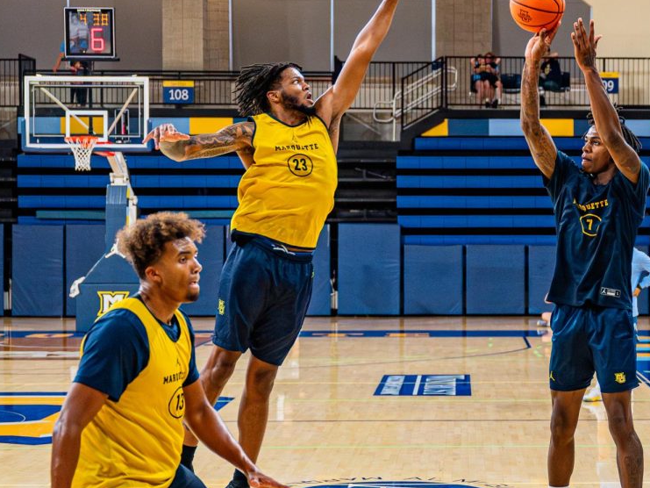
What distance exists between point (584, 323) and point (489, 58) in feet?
52.0

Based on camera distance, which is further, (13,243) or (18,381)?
(13,243)

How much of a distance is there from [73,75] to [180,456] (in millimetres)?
16340

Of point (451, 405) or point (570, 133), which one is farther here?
point (570, 133)

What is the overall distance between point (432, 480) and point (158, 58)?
17291mm

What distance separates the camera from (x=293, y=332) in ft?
16.5

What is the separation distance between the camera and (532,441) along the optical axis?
7.63 m

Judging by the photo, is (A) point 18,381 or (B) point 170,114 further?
(B) point 170,114

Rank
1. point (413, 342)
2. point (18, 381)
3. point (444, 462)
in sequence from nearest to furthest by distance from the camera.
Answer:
point (444, 462) → point (18, 381) → point (413, 342)

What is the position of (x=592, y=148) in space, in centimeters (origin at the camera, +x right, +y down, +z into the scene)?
(119, -43, 470)

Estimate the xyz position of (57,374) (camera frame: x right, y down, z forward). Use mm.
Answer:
(-2875, 1407, 11703)

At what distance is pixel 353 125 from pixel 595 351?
666 inches

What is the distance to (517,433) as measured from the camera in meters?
7.97

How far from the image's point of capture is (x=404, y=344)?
14786mm

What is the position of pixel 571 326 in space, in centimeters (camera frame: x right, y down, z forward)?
(108, 36, 461)

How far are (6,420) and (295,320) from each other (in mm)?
4734

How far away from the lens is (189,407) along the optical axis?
352 centimetres

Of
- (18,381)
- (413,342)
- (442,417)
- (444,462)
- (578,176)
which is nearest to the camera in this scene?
(578,176)

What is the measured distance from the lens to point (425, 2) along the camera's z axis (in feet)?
71.4

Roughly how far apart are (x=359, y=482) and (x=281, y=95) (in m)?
2.58

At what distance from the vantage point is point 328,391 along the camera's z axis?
10.3 metres

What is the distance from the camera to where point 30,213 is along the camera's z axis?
20.4 meters

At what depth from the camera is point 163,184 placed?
786 inches
